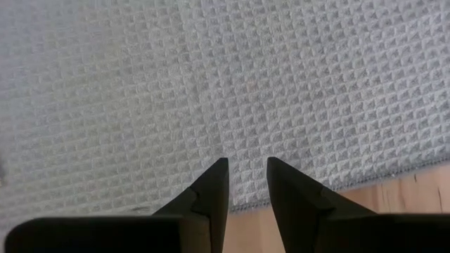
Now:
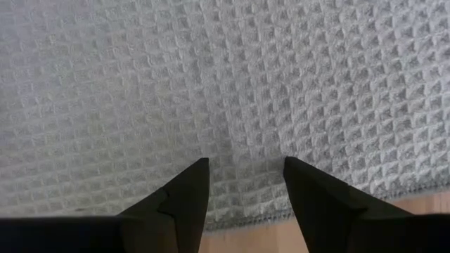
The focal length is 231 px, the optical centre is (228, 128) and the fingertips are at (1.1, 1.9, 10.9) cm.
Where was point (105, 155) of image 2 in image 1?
[123, 158]
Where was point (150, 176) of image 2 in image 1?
[159, 174]
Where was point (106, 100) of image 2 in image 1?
[126, 115]
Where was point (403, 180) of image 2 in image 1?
[353, 174]
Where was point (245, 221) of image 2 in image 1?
[233, 208]
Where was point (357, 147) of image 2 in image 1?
[319, 149]
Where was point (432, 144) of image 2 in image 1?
[372, 146]
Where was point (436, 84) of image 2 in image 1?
[372, 102]
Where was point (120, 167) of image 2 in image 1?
[135, 167]
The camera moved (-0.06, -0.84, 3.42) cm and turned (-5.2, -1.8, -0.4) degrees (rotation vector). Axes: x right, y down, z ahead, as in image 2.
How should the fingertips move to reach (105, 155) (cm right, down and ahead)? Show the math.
Same point in image 1: (123, 158)
Lens distortion: small
With the camera's turn undone = (123, 158) rotated by (5.2, 1.8, 0.4) degrees = (132, 136)
Disparity in x = 132 - 105 = 27 px
Pixels from centre = 132 - 228 = -96 px
Depth = (focal length * move right - pixels from centre * move ahead) / disparity = (231 * (-0.06) - (-96) * 3.42) / 27 = (-13.86 - (-328.32)) / 27 = 314.46 / 27 = 11.6 cm
Right of the camera = (x - centre x) * depth / focal length = (105 - 228) * 11.6 / 231 = -6.2 cm
Down from the camera = (y - centre y) * depth / focal length = (155 - 128) * 11.6 / 231 = 1.4 cm
Offset = (right, down, depth) - fingertips = (-6.2, 1.4, 11.6) - (1.1, 1.9, 10.9) = (-7.3, -0.5, 0.7) cm
Between the fingers? no
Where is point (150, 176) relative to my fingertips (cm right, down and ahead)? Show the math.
Same point in image 1: (159, 174)
Lens distortion: small
With the camera's turn undone = (159, 174) rotated by (5.2, 1.8, 0.4) degrees = (167, 152)
Disparity in y = 152 - 176 = -24 px
Pixels from centre = 152 - 128 = 24 px
Depth = (focal length * move down - pixels from centre * move ahead) / disparity = (231 * (-0.84) - 24 * 3.42) / (-24) = (-194.04 - 82.08) / (-24) = -276.12 / (-24) = 11.5 cm
Right of the camera = (x - centre x) * depth / focal length = (150 - 228) * 11.5 / 231 = -3.9 cm
Down from the camera = (y - centre y) * depth / focal length = (176 - 128) * 11.5 / 231 = 2.4 cm
Offset = (right, down, depth) - fingertips = (-3.9, 2.4, 11.5) - (1.1, 1.9, 10.9) = (-5.0, 0.5, 0.6) cm
Between the fingers? maybe
